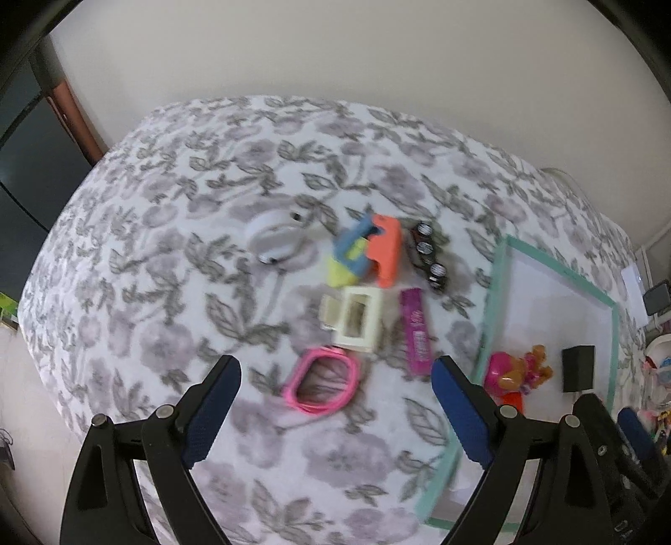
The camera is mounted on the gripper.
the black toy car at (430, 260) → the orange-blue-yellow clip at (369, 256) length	0.06 meters
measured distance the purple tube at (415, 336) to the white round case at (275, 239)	0.16 meters
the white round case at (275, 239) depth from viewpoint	0.25 meters
